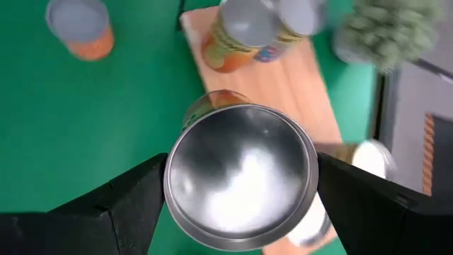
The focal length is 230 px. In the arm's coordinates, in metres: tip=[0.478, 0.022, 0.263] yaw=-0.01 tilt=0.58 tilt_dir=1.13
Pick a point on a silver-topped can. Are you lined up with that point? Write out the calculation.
Silver-topped can: at (241, 176)
Spot straight below the gripper: (246, 166)
Gap right in the picture ≈ -0.004 m
Gap up in the picture ≈ -0.005 m
Picture right, in the arm's axes = (cos(yaw), sin(yaw)) = (cos(-0.01), sin(-0.01)) = (1.000, -0.010)
Picture up, in the arm's axes = (-sin(yaw), cos(yaw)) = (0.010, 1.000)
Move = gap right × picture right + gap up × picture up = -0.004 × (1.000, -0.010) + (-0.005) × (0.010, 1.000) = (-0.004, -0.005) m
Target = tip + move = (0.478, 0.022) + (-0.004, -0.005) = (0.474, 0.017) m
Length of the move = √((-0.004)² + (-0.005)²) = 0.006 m
Lined up (within 0.02 m)? 0.006 < 0.02, so yes
